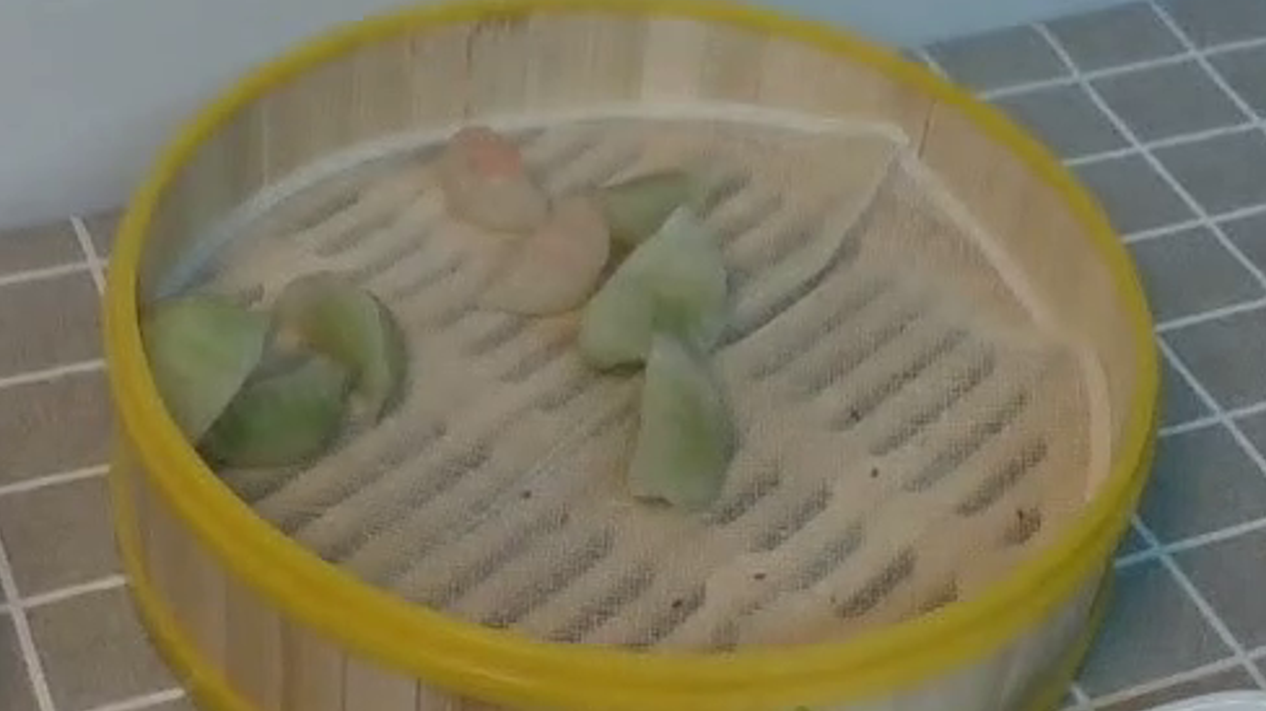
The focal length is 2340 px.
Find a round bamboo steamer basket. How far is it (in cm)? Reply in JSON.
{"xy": [437, 611], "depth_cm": 49.5}
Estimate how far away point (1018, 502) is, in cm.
57.6
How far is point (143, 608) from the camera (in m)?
0.568
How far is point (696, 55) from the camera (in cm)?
67.7
